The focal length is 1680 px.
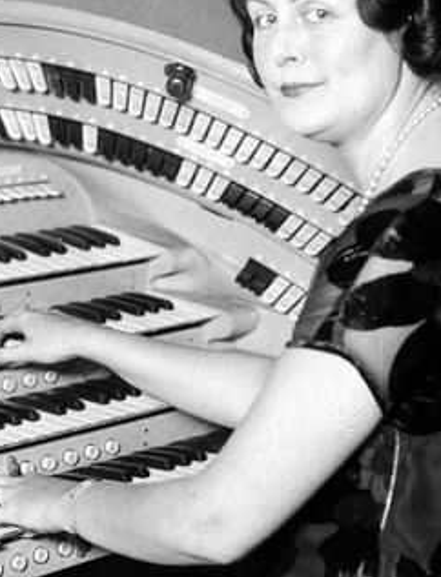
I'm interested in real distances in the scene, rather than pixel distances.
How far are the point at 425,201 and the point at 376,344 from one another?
0.17 metres

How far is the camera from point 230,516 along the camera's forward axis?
1.72 metres

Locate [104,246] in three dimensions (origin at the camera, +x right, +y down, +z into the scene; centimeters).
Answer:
(-17, -6, 248)

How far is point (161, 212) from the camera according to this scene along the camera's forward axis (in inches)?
103

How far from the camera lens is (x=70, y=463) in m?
2.31

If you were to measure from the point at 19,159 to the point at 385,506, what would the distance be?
3.14 ft

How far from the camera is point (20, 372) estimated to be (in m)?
2.28

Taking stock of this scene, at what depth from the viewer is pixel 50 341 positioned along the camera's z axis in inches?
87.4

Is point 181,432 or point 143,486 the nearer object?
point 143,486

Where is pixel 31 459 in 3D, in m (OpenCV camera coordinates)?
(-0.25, 0.23, 2.25)

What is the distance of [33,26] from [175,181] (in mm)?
314

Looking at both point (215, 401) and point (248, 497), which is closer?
point (248, 497)

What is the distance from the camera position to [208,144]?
2.52 meters

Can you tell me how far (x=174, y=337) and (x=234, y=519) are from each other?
31.5 inches

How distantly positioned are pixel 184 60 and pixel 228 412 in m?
0.58

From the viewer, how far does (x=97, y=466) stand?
2357 mm

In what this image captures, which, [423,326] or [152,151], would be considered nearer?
[423,326]

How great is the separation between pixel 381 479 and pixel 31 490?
500mm

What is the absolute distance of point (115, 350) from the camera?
220 cm

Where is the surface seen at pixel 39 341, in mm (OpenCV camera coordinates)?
(-239, 70, 2219)

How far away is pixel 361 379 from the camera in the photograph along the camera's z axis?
1.65 metres
